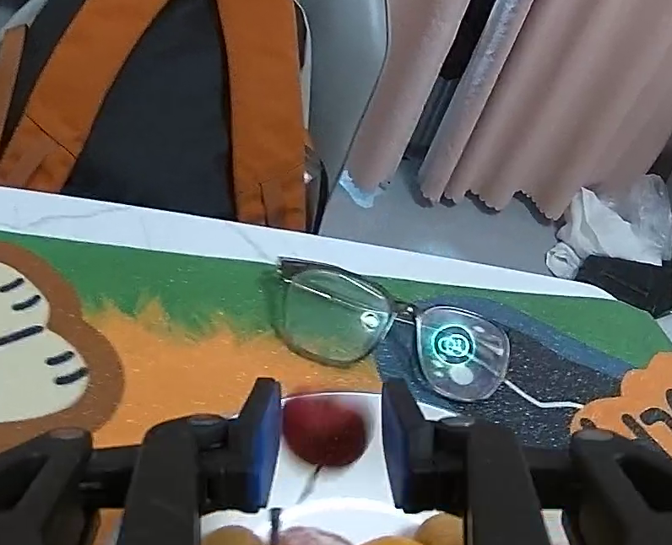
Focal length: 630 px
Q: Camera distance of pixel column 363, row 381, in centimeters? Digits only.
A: 31.8
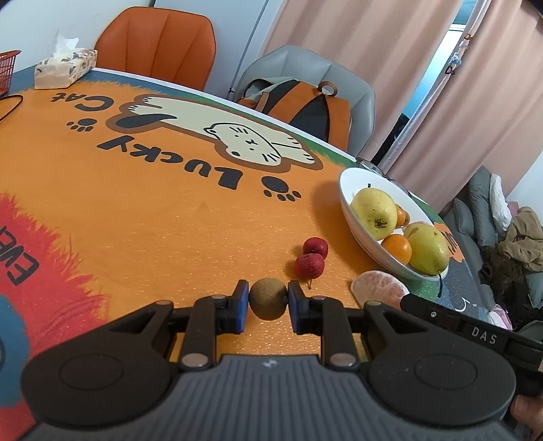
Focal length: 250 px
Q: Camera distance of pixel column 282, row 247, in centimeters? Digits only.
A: 24.6
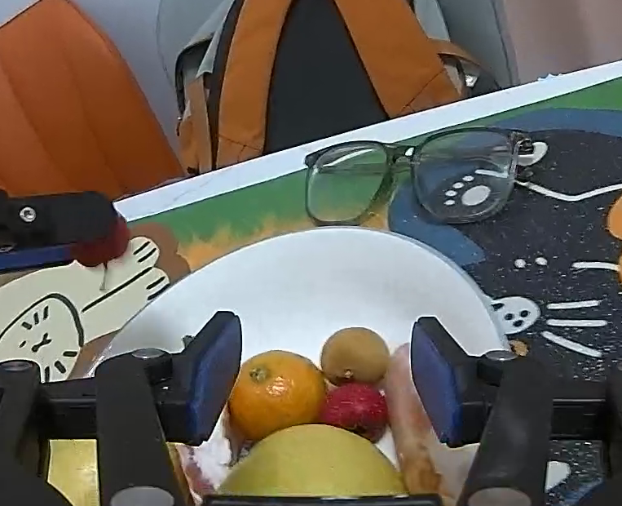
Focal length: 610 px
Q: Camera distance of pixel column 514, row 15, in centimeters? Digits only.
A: 133.8
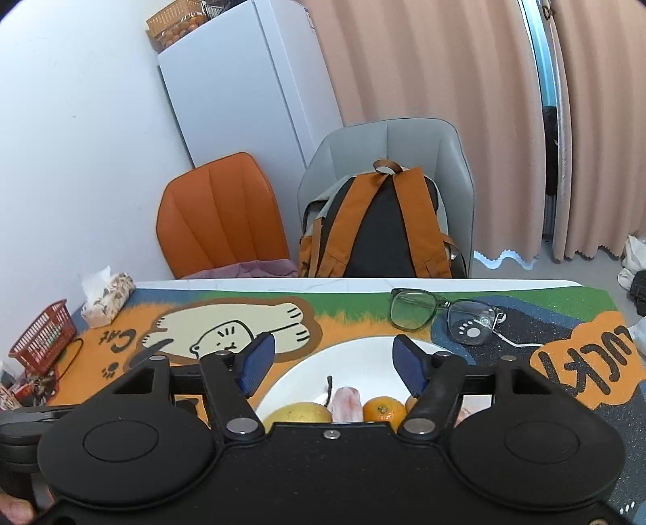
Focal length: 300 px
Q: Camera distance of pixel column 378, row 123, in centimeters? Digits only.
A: 74.3
